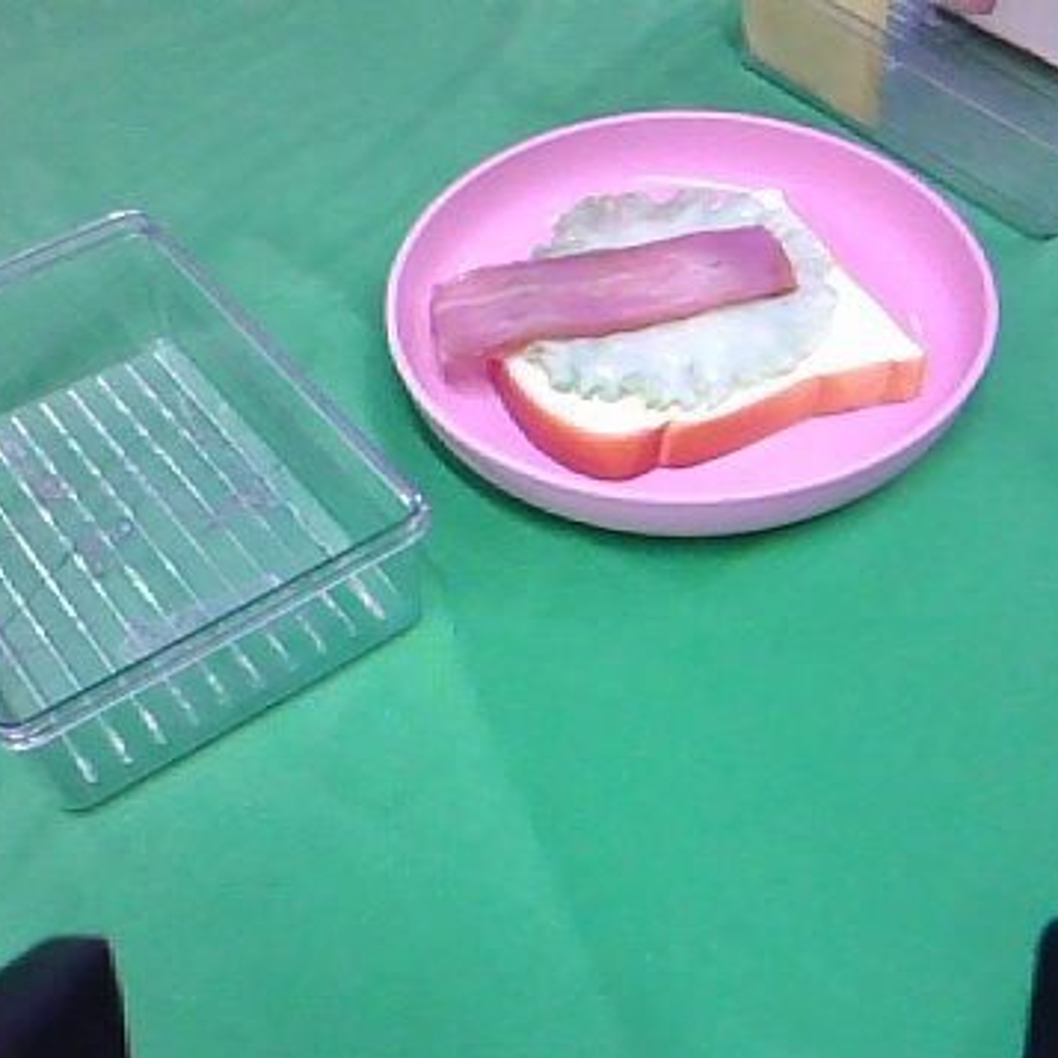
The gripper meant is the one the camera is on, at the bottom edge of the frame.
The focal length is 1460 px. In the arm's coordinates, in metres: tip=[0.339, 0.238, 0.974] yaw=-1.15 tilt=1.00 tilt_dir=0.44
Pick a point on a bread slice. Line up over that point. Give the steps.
Bread slice: at (866, 363)
Spot straight below the gripper: below the image
Offset right in the image ~ 0.098 m
Offset up in the image ~ 0.326 m
Image right, in the arm's axes = (cos(yaw), sin(yaw)) = (cos(-1.15), sin(-1.15)) = (0.408, -0.913)
Image up, in the arm's axes = (-sin(yaw), cos(yaw)) = (0.913, 0.408)
Move = offset right * image right + offset up * image up = 0.098 * (0.408, -0.913) + 0.326 * (0.913, 0.408) = (0.338, 0.044) m
Target = tip + move = (0.339, 0.238) + (0.338, 0.044) = (0.677, 0.282) m
Length of the move = sqrt(0.338**2 + 0.044**2) = 0.341 m
Lined up to begin with (within 0.02 m)? 0.341 >= 0.02, so no
